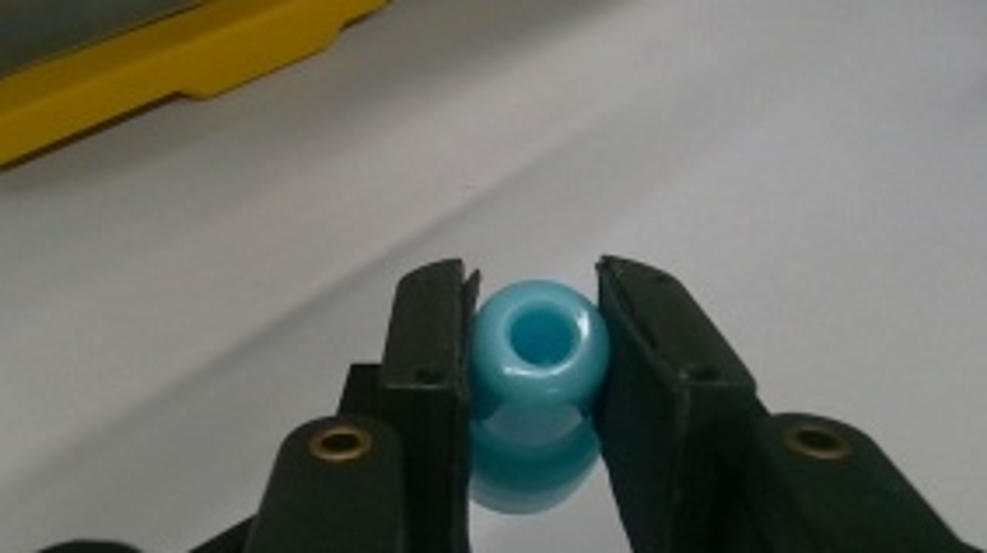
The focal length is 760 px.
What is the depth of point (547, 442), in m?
0.093
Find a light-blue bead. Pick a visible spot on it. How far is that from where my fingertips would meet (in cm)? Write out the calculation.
Where the fingertips would meet: pixel (520, 323), depth ≈ 11.2 cm
Light-blue bead: pixel (540, 344), depth ≈ 9.6 cm
Ahead = object depth - fingertip depth = 9.6 - 11.2 = -1.6 cm
Right of the fingertips ≈ 0.1 cm
Down from the fingertips ≈ 0.2 cm
Total distance = sqrt(ahead^2 + right^2 + down^2) = sqrt((-1.6)^2 + 0.1^2 + 0.2^2) = 1.6 cm
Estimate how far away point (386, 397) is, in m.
0.076
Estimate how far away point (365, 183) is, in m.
0.234
